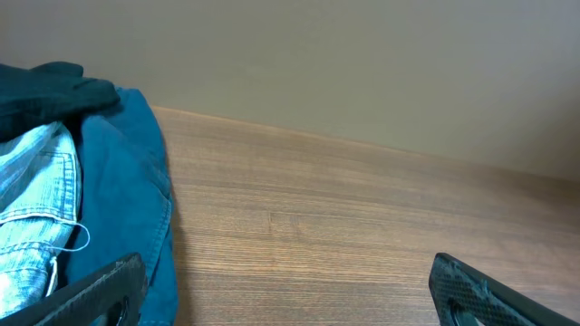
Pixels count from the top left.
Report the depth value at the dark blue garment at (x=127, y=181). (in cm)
28.4 centimeters

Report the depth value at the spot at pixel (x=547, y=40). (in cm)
58.9 centimeters

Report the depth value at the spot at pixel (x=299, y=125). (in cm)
63.9 centimeters

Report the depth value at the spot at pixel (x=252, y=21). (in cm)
50.9 centimeters

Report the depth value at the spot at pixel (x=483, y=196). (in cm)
60.5 centimeters

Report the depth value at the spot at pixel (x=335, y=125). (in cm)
64.9 centimeters

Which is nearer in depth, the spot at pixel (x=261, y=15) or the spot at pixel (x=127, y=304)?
the spot at pixel (x=127, y=304)

